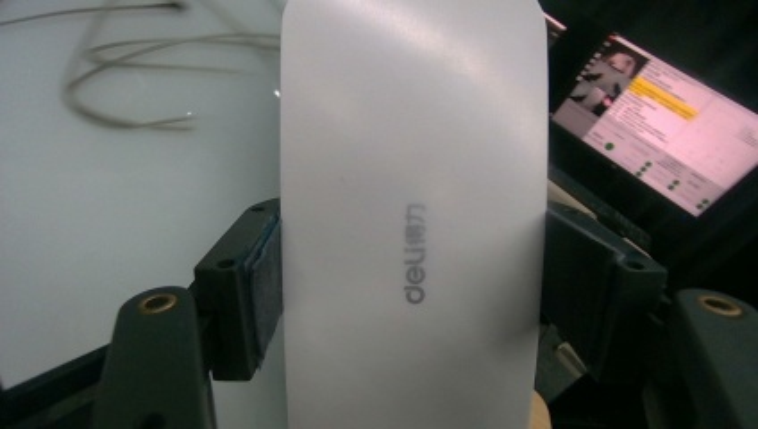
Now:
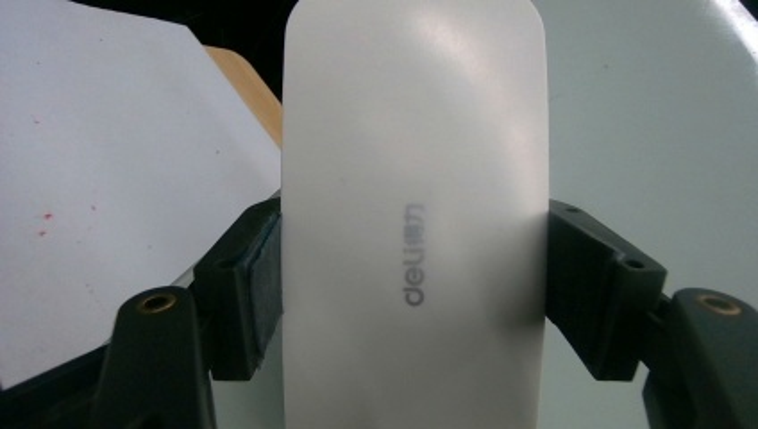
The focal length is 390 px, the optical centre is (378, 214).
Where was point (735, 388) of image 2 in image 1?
on the gripper
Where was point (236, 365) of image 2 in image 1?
on the gripper
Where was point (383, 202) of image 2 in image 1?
moved
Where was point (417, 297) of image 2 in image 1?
moved
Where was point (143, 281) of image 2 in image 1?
out of view
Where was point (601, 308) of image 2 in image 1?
on the gripper
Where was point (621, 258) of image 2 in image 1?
on the gripper
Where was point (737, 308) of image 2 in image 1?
on the gripper
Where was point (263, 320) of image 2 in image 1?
on the gripper
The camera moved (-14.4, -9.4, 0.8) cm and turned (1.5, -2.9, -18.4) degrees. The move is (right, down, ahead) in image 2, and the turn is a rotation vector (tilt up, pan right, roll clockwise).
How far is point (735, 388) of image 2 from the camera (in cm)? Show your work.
Match in image 1: it moves with the camera, so can't triangulate
Estimated depth ≈ 4.8 cm
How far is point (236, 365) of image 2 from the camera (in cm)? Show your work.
Match in image 1: it moves with the camera, so can't triangulate
Estimated depth ≈ 7.1 cm
